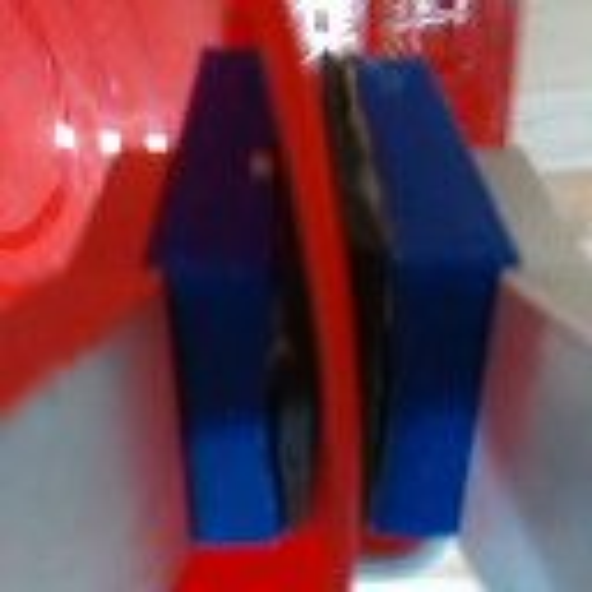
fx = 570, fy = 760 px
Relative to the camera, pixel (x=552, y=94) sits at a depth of 29.2cm.
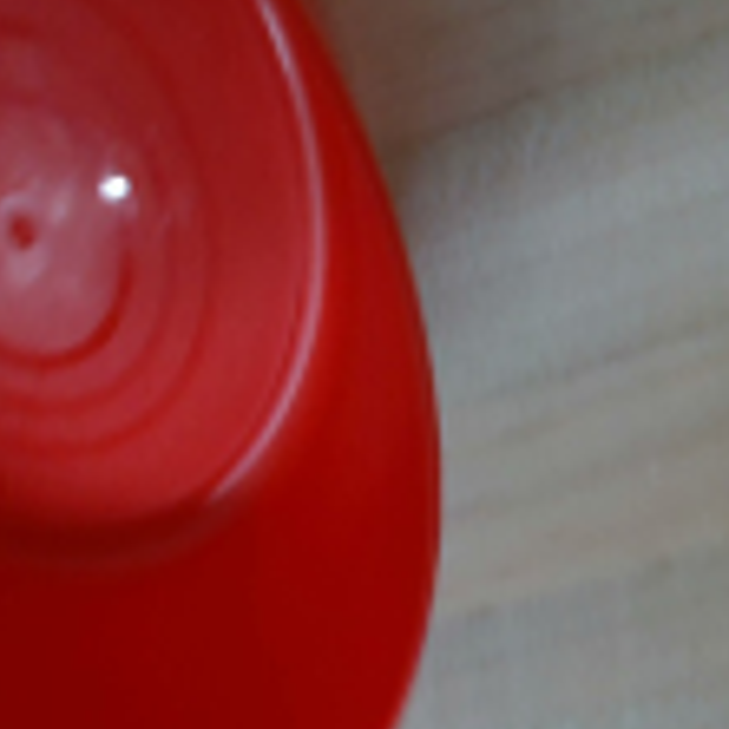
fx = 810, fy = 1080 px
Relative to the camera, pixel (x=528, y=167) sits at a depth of 10.5cm.
